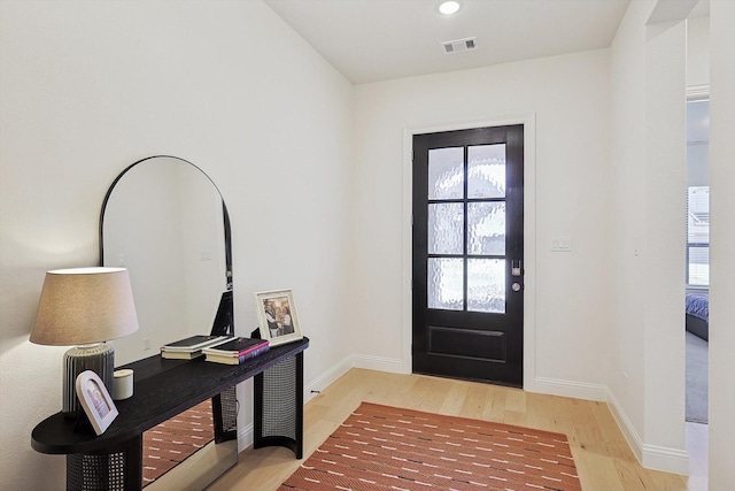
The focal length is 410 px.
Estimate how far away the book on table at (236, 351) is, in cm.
189.8
